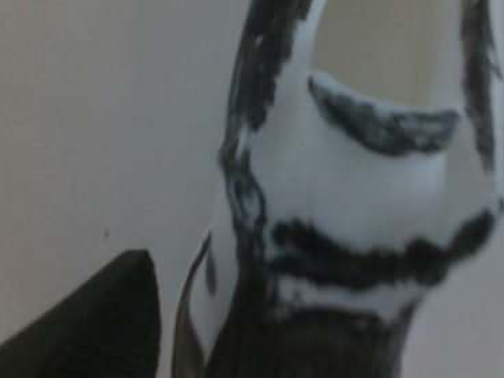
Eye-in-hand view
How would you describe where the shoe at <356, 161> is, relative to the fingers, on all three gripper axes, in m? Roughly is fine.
right 0.00, then up 0.02, then forward 0.01
